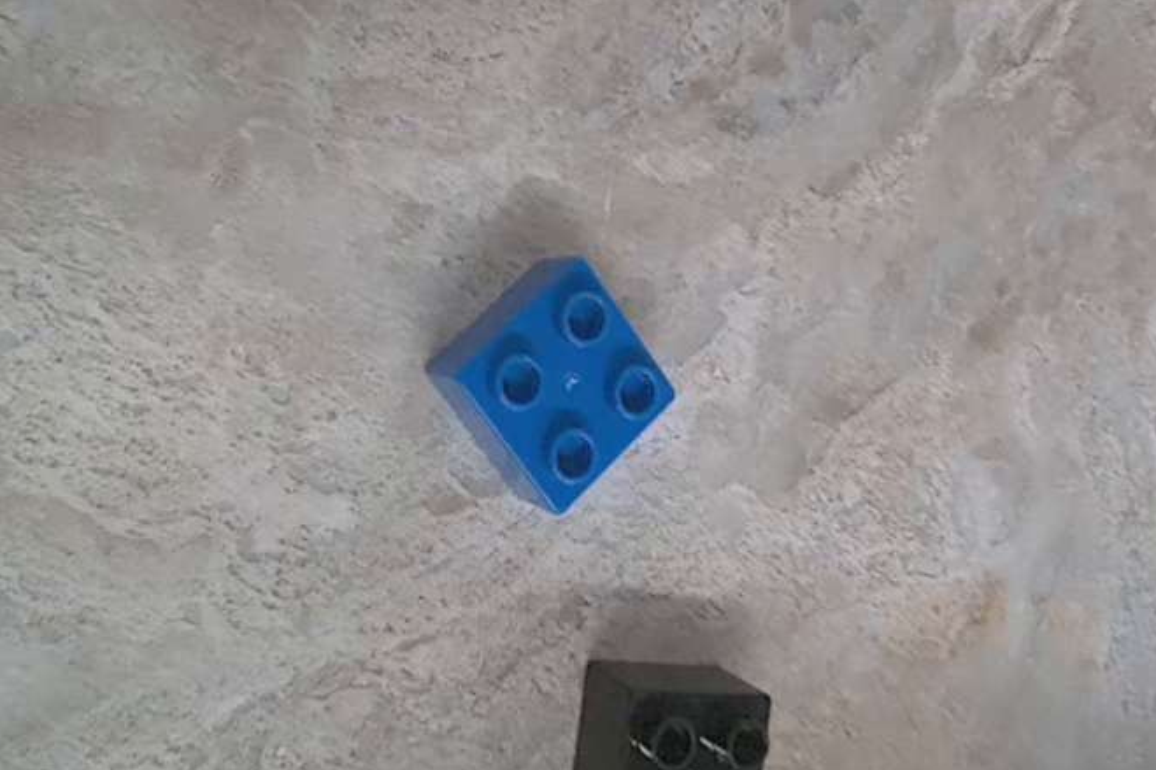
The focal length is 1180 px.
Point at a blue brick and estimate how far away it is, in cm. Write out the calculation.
Pixel: (546, 377)
Edge pixels: (488, 309), (621, 451)
Apparent span = √((621 − 488)² + (451 − 309)²) = 195 px
Actual span ≈ 3.3 cm
Depth = focal length × actual span ÷ apparent span = 1180 × 3.3 ÷ 195 = 20.0 cm
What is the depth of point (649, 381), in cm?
21.0
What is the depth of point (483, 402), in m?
0.20
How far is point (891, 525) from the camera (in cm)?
25.4
